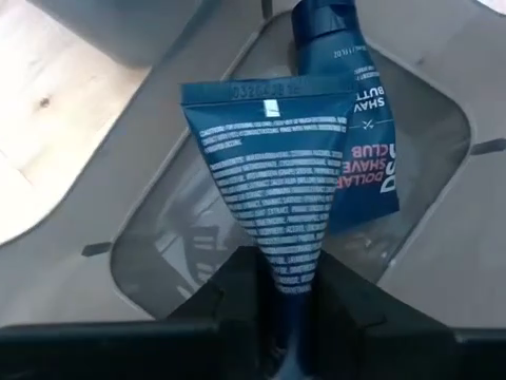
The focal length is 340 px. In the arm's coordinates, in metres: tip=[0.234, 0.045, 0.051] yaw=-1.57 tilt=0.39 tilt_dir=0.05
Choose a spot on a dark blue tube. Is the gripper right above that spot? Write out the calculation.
Dark blue tube: at (271, 158)
Going straight down, the gripper lands at: (278, 253)
Error right in the image ≈ -0.004 m
Error up in the image ≈ 0.026 m
Image right, in the arm's axes = (cos(yaw), sin(yaw)) = (cos(-1.57), sin(-1.57)) = (0.001, -1.000)
Image up, in the arm's axes = (-sin(yaw), cos(yaw)) = (1.000, 0.001)
Move = error right × image right + error up × image up = -0.004 × (0.001, -1.000) + 0.026 × (1.000, 0.001) = (0.026, 0.004) m
Goal = tip + move = (0.234, 0.045) + (0.026, 0.004) = (0.260, 0.049) m
Length of the move = √(0.026² + 0.004²) = 0.026 m
Lined up (within 0.02 m)? 0.026 ≥ 0.02, so no
